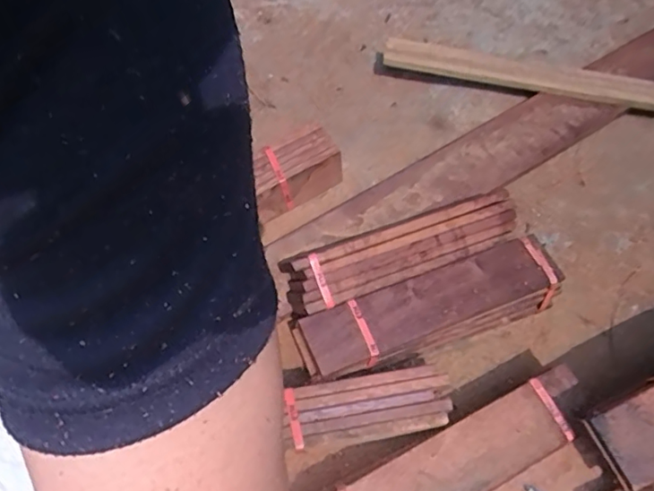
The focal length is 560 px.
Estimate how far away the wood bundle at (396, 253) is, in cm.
63.2
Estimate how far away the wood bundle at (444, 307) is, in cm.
62.8
